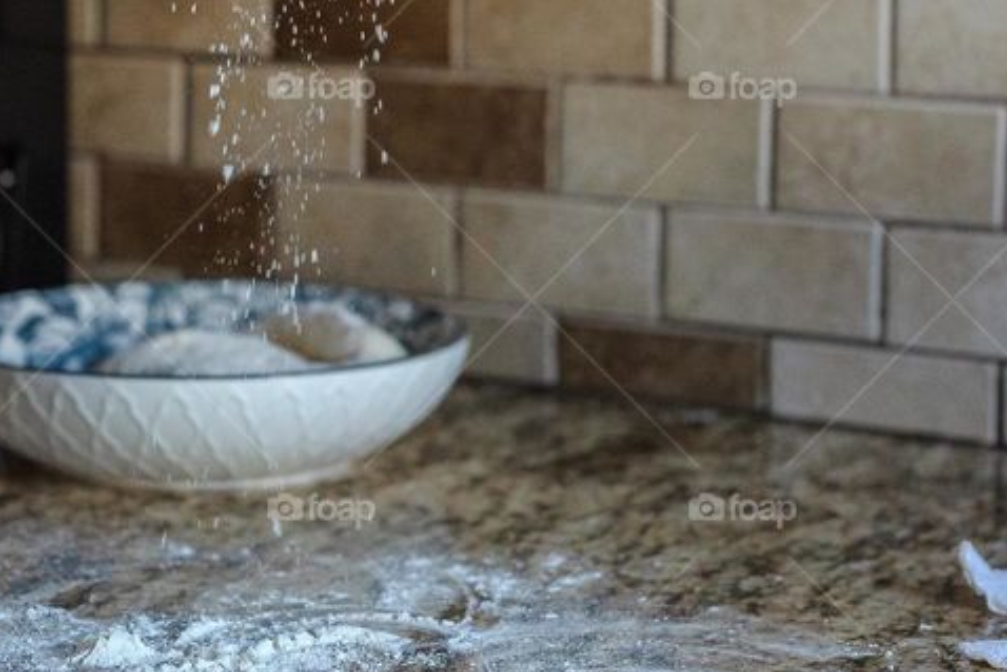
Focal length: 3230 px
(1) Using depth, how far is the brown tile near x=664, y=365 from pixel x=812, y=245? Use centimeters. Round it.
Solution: Looks like 11cm.
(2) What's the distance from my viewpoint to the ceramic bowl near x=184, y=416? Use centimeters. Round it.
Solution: That's 158cm.
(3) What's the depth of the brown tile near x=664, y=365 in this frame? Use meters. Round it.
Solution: I'd estimate 1.82m.
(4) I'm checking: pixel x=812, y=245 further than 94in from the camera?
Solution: no
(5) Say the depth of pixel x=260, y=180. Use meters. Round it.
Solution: That's 1.92m.
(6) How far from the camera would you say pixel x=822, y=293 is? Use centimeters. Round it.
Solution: It's 176cm away.
